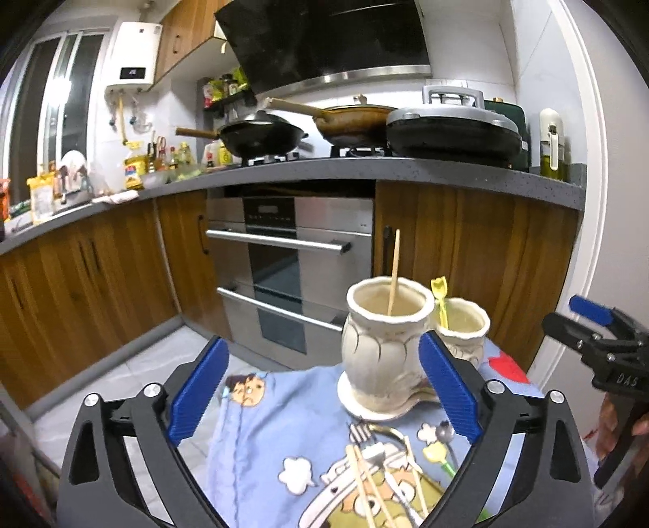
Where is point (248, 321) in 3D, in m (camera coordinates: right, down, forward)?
(-0.281, 0.197, 0.875)

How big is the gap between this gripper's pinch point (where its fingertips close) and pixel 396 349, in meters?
0.102

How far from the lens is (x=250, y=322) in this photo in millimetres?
871

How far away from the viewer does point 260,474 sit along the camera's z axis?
0.183 meters

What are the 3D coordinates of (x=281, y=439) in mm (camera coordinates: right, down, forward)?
(-48, 190, 227)

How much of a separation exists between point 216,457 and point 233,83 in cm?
155.1

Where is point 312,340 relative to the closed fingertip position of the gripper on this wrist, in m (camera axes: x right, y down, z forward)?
(-0.038, 0.184, 0.605)

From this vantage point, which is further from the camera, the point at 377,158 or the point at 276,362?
the point at 276,362

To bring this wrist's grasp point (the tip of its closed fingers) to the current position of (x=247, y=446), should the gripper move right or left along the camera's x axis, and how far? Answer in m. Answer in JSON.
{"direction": "left", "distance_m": 0.084}

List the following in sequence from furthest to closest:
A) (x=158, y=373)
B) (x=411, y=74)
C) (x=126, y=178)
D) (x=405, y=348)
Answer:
(x=126, y=178) > (x=158, y=373) > (x=411, y=74) > (x=405, y=348)

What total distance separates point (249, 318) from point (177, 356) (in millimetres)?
544

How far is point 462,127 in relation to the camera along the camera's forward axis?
313 millimetres

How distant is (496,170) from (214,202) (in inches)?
30.88

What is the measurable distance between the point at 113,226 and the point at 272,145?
31.68 inches

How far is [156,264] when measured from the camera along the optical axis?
1.048 meters

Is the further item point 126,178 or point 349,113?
point 126,178

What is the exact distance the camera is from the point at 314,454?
213 millimetres

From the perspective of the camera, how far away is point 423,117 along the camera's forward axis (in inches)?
13.44

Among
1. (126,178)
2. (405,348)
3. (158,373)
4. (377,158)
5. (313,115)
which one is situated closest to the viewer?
(405,348)

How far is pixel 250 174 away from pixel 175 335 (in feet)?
3.460

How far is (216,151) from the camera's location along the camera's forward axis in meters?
1.286

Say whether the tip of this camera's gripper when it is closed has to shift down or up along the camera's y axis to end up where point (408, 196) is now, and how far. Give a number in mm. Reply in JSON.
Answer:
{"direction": "up", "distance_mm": 175}

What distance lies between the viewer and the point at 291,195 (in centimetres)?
60.3

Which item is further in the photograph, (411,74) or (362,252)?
(411,74)

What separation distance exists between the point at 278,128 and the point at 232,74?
0.714 m

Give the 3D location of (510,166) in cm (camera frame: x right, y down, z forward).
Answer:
(35.1, -19.3, 34.7)

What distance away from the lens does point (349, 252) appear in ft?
1.867
